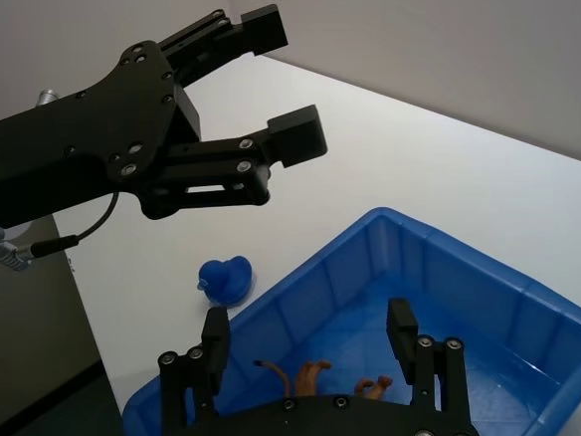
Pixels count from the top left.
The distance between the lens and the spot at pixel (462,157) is 0.46 metres.
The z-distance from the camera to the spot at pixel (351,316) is 0.33 metres.
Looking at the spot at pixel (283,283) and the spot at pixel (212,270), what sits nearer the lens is the spot at pixel (283,283).
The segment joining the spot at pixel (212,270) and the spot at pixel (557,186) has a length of 0.35 metres.
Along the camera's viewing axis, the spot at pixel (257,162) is 0.14 metres out.
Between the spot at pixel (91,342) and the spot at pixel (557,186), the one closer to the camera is the spot at pixel (557,186).
